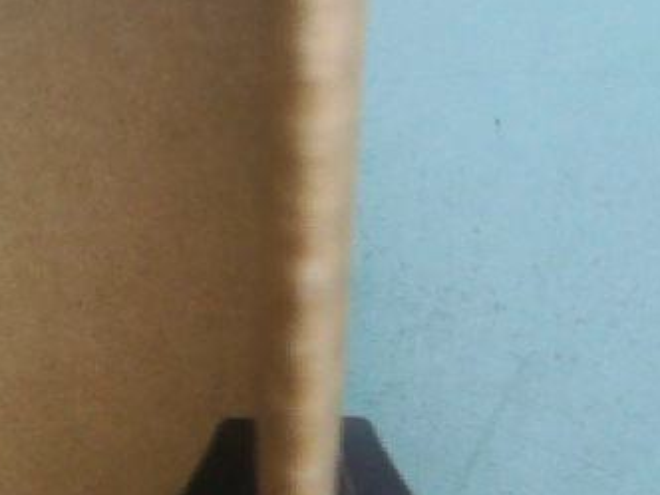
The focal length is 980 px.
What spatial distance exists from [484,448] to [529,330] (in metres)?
0.04

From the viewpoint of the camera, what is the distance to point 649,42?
0.38 m

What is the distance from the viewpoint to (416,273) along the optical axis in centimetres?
35.9

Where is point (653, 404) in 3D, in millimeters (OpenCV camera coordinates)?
(113, 55, 352)

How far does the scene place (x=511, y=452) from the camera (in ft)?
1.14

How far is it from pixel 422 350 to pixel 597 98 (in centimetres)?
11.7

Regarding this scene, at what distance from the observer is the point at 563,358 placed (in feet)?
1.16

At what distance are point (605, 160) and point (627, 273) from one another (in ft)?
0.14

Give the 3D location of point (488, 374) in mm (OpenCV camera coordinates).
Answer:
(56, 45, 352)

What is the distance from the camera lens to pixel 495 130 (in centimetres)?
37.1

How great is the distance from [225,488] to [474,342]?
263mm

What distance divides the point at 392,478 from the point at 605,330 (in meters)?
0.27

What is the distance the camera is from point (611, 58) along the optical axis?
1.244 feet

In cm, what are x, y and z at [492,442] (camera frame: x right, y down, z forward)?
(5.6, 6.8, 34.7)

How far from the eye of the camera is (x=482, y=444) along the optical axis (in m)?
0.35

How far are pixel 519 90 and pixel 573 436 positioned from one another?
0.422ft

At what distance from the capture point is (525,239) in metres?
0.36

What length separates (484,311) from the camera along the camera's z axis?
35.6cm
